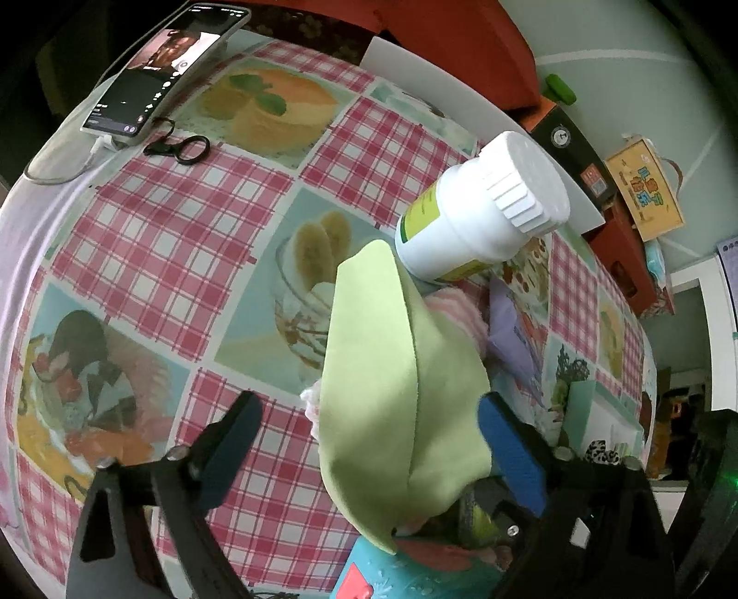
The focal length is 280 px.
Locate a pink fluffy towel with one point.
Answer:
(457,314)

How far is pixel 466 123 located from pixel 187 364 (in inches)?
13.95

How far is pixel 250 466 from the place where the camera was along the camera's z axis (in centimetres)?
12.0

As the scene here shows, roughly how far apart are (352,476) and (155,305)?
0.128 metres

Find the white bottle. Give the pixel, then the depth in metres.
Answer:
(480,208), 0.110 metres

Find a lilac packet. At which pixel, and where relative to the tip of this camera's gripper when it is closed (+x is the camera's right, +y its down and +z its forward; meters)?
[512, 341], offset (0.079, -0.021, 0.010)

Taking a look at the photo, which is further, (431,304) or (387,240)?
(387,240)

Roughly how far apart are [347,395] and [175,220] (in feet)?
0.437

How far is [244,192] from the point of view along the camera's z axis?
0.145 metres

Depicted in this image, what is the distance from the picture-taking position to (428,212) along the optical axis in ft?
0.447

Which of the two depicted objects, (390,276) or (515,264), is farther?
(515,264)

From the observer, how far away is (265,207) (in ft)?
0.487

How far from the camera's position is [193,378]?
0.119 meters

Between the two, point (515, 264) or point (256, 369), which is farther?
point (515, 264)

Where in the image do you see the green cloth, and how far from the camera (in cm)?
(397, 392), 11.1 cm

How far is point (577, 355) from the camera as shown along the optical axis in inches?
9.48

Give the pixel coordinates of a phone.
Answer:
(166, 69)

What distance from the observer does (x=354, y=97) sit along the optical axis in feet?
0.628

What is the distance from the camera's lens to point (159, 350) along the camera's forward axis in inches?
4.45

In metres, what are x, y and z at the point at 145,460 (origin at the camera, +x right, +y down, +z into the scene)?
(-0.113, 0.073, 0.097)

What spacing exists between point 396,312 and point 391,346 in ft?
0.047

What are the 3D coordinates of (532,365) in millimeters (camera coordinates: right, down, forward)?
(97, 29, 146)
